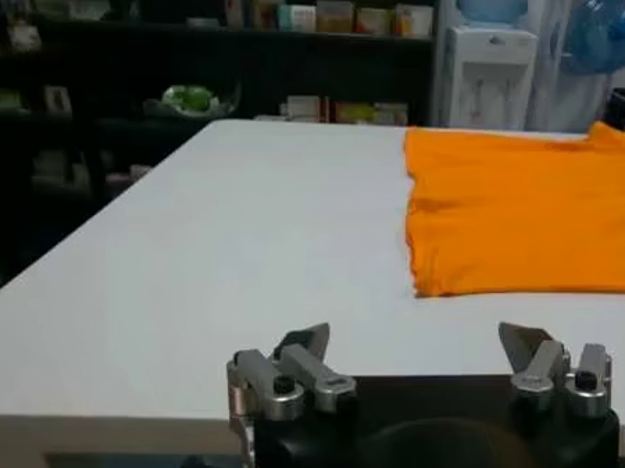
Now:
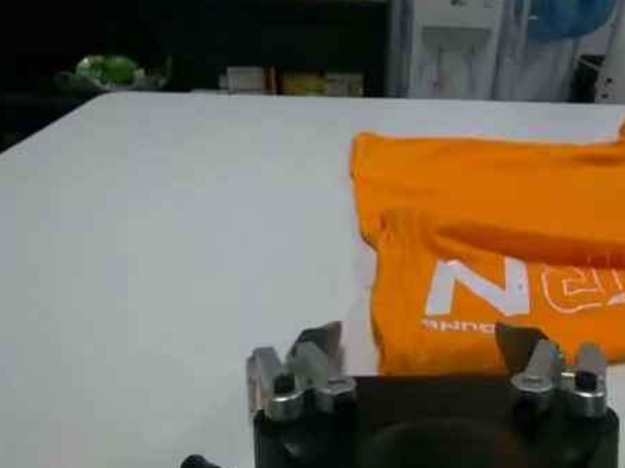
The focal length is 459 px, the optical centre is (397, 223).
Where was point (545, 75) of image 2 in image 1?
[579, 106]
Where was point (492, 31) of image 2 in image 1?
[527, 67]
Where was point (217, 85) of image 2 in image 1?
[278, 112]
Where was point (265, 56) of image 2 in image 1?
[321, 86]
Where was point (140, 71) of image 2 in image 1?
[215, 99]
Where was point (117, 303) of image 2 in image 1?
[258, 253]
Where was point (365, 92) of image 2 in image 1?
[410, 120]
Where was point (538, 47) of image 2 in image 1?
[572, 81]
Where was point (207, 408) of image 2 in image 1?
[321, 306]
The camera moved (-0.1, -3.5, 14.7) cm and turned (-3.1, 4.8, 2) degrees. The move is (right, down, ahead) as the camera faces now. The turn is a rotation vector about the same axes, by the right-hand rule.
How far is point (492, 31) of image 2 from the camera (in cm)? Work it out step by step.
Same point in image 1: (527, 67)
Lens distortion: small
With the camera's turn undone = (527, 67) rotated by (3.1, -4.8, -2) degrees = (483, 38)
Shift in x = 483 − 492 = -9 px, too small to triangulate
Depth by eye ≈ 150.8 cm
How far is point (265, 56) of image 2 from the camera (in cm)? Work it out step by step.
Same point in image 1: (321, 86)
Lens distortion: small
With the camera's turn undone = (321, 86) rotated by (3.1, -4.8, -2) degrees = (274, 59)
Shift in x = 274 − 265 = 9 px, too small to triangulate
Depth by eye ≈ 178.4 cm
